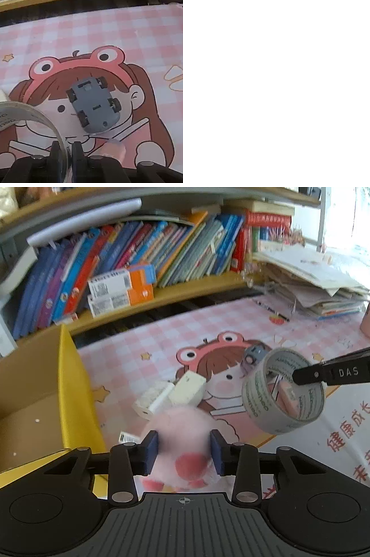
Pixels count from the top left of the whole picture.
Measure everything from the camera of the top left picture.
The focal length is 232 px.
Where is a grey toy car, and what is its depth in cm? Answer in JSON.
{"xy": [93, 102], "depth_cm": 22.9}
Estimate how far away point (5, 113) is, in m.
0.151
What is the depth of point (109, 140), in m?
0.238
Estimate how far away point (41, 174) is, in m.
0.096
